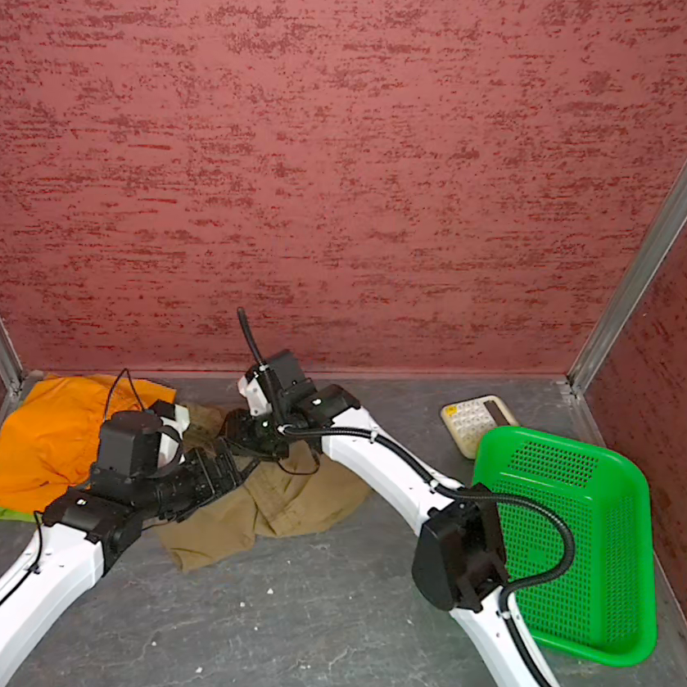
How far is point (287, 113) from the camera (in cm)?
87.0
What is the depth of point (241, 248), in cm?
104.8
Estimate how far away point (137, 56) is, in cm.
81.2
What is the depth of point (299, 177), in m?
0.94
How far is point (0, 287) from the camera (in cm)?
112.3
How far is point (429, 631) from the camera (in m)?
0.90
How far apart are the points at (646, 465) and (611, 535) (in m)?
0.18
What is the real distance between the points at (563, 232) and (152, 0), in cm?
74.5
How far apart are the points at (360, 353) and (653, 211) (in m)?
0.56
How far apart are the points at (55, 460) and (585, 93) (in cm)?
100.2
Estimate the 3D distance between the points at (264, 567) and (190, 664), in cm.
19.0
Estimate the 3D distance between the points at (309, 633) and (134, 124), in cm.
80.6
